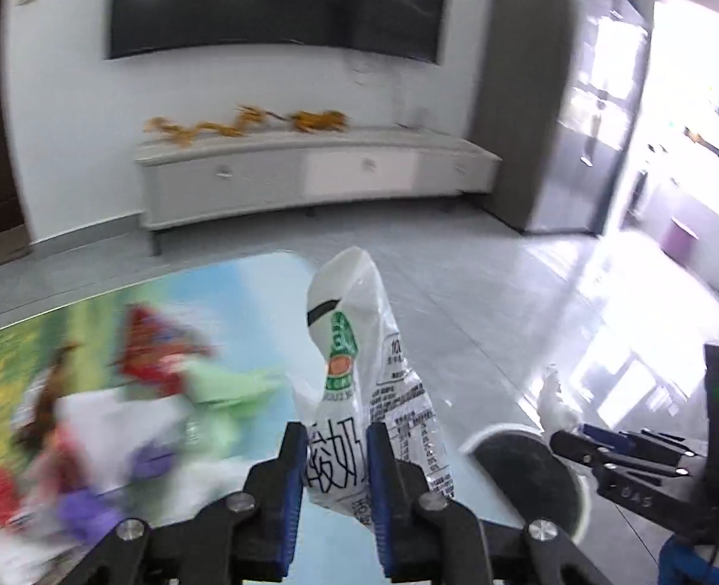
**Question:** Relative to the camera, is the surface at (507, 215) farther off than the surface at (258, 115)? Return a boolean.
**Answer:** True

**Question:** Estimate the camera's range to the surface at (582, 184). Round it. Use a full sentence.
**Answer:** The estimated depth of the surface at (582, 184) from the camera is 1.9 meters.

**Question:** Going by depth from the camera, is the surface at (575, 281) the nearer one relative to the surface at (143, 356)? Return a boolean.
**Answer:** False

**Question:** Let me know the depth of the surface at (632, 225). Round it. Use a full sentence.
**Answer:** The distance between the lens and the surface at (632, 225) is 2.9 meters.

